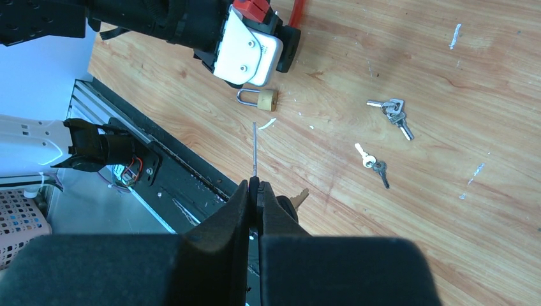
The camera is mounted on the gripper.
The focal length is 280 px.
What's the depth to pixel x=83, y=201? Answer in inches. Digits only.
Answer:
27.8
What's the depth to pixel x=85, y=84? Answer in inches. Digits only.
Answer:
28.1
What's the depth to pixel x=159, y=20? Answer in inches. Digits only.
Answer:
9.5
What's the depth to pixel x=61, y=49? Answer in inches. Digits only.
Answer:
26.1
